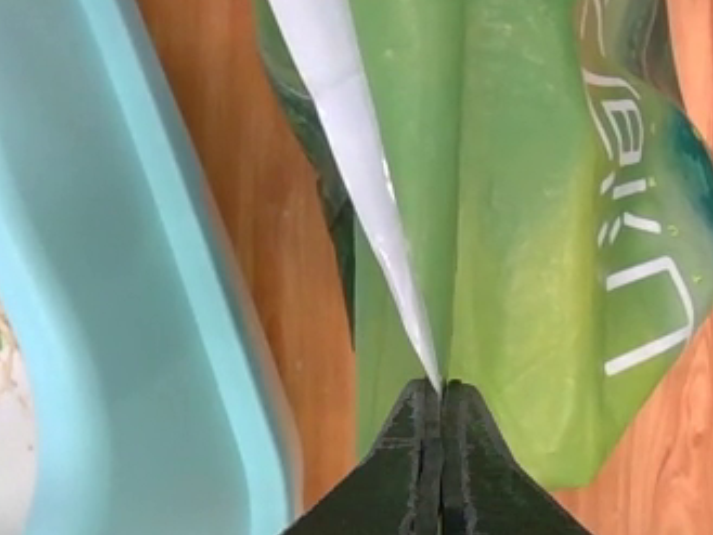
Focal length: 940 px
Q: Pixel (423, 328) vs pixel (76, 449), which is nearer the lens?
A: pixel (423, 328)
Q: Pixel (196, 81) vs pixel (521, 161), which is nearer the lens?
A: pixel (521, 161)
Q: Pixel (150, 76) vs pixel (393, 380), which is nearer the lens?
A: pixel (393, 380)
